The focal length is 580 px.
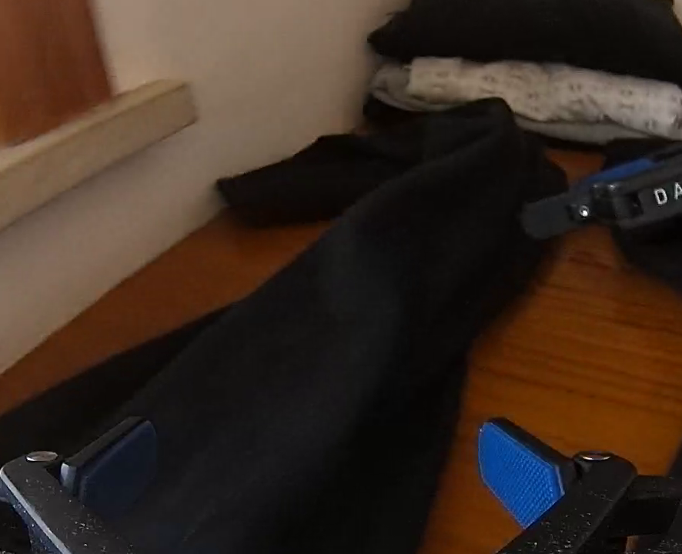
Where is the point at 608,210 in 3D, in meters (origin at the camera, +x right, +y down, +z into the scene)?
(0.115, -0.029, 0.228)

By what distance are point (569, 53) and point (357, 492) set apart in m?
0.399

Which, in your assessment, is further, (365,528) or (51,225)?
(51,225)

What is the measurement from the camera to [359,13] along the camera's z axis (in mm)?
520

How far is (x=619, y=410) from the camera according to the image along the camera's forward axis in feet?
0.709

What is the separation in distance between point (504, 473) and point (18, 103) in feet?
0.915

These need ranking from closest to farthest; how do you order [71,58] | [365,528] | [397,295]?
[365,528], [397,295], [71,58]

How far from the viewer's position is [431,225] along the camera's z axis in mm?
265

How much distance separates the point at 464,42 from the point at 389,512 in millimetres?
412

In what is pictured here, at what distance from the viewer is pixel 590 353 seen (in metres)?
0.247

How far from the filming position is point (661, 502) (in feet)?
0.255

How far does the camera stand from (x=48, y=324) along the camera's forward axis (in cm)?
30.6

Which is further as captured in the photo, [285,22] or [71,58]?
[285,22]

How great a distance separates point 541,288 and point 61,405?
249 mm

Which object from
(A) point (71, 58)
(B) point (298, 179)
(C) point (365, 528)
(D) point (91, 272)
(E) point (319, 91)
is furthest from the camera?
(E) point (319, 91)

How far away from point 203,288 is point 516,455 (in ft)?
0.840

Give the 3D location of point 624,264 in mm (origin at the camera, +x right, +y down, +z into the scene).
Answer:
(163, -7, 303)

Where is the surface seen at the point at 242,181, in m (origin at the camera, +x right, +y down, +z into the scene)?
(-0.070, -0.068, 0.404)

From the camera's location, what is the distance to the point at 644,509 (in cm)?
7.9

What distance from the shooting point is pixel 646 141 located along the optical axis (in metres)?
0.390

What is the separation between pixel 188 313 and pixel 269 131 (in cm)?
19.0

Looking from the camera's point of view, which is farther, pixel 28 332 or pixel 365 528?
pixel 28 332

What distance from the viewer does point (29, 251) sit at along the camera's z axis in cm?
28.7
